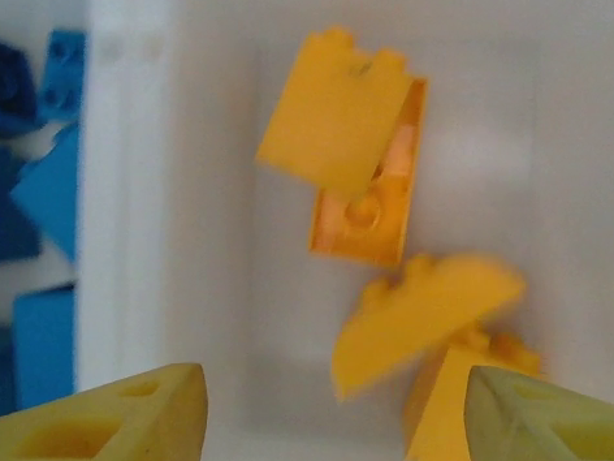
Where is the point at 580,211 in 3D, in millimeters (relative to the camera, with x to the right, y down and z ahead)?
(74, -5, 135)

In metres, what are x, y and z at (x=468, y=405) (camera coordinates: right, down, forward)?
(0.029, 0.032, 0.092)

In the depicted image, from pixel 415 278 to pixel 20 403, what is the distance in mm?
134

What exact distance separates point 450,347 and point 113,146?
0.109m

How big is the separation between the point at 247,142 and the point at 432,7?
0.074 meters

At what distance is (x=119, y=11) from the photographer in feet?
0.375

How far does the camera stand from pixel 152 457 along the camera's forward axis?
2.85 inches

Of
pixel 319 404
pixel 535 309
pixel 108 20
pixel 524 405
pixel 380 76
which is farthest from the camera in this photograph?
pixel 319 404

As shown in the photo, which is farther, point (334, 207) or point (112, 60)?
point (334, 207)

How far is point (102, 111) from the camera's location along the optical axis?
4.55 inches

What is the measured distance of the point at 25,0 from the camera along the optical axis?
0.148m

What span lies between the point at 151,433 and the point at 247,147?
11.9cm

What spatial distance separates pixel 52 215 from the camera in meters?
0.166

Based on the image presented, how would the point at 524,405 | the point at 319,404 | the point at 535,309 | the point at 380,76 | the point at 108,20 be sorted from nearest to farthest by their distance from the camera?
the point at 524,405 → the point at 108,20 → the point at 380,76 → the point at 535,309 → the point at 319,404

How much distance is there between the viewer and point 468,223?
179 mm

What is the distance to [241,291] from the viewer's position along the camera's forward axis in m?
0.177

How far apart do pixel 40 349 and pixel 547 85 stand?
0.608 feet

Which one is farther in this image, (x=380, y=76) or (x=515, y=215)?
(x=515, y=215)

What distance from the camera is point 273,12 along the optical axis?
154 mm

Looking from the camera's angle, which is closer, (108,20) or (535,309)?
(108,20)

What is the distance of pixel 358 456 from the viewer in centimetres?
18.9

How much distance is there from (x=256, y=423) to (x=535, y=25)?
16.9cm

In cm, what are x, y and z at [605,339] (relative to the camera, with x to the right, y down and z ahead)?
(7.1, 2.6, 11.8)
